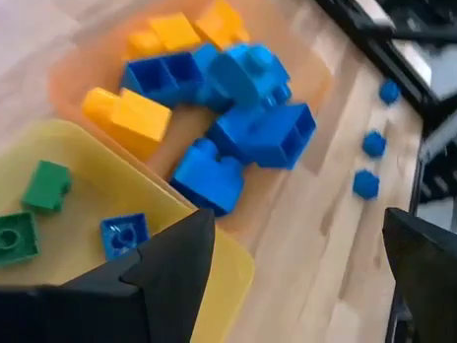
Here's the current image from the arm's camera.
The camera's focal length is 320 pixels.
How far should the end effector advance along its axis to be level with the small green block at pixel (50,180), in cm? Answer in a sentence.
Along where the gripper points, the separation between its tips and the small green block at pixel (50,180) is 10.9 centimetres.
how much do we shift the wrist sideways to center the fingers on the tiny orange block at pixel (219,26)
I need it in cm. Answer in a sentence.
The TCP must translate sideways to align with the tiny orange block at pixel (219,26), by 7.2 centimetres left.
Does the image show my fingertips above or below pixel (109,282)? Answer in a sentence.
In the image, the fingertips are above pixel (109,282).
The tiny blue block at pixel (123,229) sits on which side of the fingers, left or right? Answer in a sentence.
The tiny blue block at pixel (123,229) lies to the gripper's left.
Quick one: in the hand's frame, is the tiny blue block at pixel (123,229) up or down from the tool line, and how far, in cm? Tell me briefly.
It's 7.6 centimetres down.
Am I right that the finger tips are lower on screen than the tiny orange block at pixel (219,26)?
Yes.
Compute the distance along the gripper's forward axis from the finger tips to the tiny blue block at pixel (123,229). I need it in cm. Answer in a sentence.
The along-axis distance from the fingertips to the tiny blue block at pixel (123,229) works out to 12.4 centimetres.
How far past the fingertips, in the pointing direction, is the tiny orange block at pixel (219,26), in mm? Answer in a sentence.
Projected onto the approach axis, the distance from the fingertips to the tiny orange block at pixel (219,26) comes to 298 millimetres.
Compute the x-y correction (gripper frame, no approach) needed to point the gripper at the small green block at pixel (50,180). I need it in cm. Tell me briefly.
It's 16.7 centimetres left and 2.9 centimetres down.
